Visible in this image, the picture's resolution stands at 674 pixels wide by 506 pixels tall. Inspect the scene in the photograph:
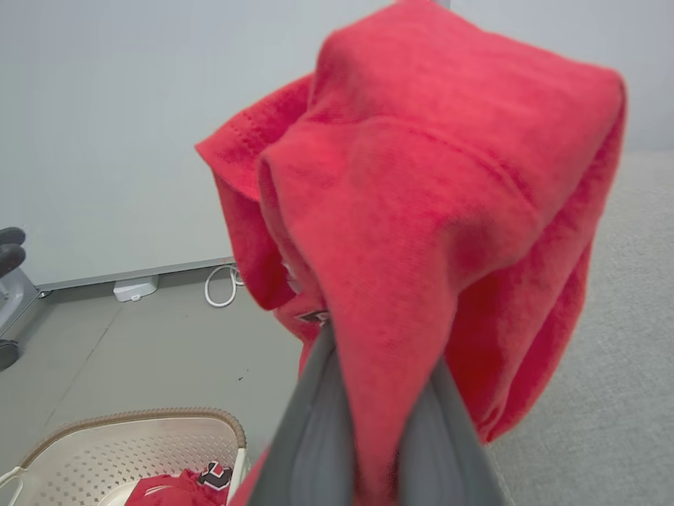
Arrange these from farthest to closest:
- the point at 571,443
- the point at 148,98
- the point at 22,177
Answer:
the point at 22,177 > the point at 148,98 > the point at 571,443

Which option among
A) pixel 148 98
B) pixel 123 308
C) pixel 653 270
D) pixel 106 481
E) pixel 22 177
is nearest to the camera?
pixel 653 270

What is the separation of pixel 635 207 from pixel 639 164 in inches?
5.57

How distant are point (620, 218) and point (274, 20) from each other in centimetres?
59.9

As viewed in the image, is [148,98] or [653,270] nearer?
[653,270]

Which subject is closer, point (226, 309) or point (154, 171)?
point (154, 171)

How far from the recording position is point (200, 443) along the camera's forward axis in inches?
19.27

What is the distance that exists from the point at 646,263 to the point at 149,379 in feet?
2.674

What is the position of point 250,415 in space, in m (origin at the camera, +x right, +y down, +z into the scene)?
(-0.150, 0.283, 0.616)

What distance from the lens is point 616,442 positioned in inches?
6.76

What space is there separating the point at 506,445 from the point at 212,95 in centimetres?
69.8

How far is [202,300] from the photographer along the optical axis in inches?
34.66

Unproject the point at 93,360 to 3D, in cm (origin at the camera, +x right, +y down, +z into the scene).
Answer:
(-51.6, 22.8, 78.0)

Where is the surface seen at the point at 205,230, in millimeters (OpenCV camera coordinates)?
(-301, -51, 831)

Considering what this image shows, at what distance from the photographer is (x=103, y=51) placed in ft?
1.996

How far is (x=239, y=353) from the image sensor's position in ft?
2.399

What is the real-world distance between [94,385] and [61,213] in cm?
36.8

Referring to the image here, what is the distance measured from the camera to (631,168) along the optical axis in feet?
1.298

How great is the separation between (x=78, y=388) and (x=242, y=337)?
1.060ft

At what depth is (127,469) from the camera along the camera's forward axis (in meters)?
0.524

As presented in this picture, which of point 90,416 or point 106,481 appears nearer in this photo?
point 106,481

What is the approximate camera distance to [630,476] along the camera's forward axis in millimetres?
159

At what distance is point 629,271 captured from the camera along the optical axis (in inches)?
10.02
